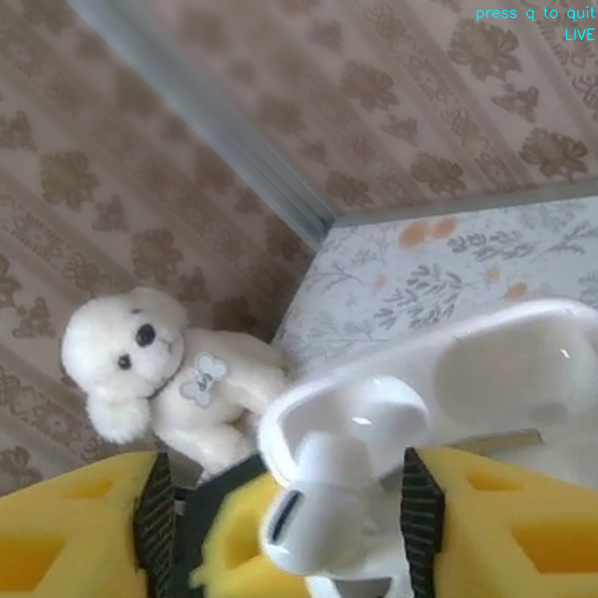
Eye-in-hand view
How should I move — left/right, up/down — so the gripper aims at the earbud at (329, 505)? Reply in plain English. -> In the wrist camera view, aligning the jaws with the earbud at (329, 505) takes a move of 0.6 cm to the right and 1.4 cm down.
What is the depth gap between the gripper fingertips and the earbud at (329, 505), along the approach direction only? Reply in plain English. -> The approach-axis offset between the TCP and the earbud at (329, 505) is 0.8 cm.
